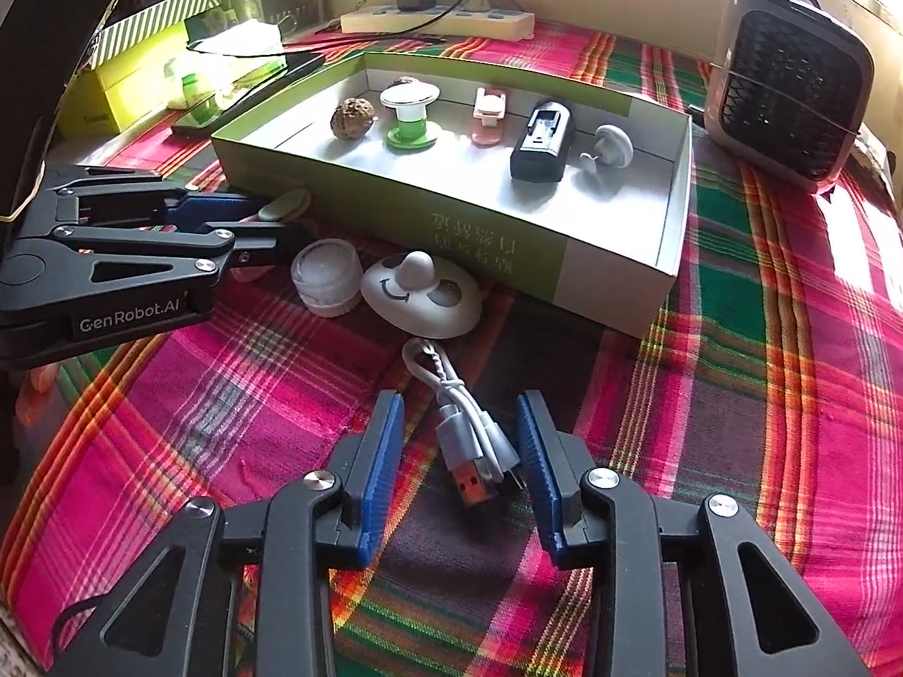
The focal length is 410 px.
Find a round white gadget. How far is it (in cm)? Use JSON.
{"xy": [427, 296], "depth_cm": 13.5}
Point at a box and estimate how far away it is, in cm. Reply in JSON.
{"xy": [596, 246], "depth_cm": 12.3}
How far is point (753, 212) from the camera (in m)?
0.195
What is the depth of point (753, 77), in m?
0.183
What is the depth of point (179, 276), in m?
0.096
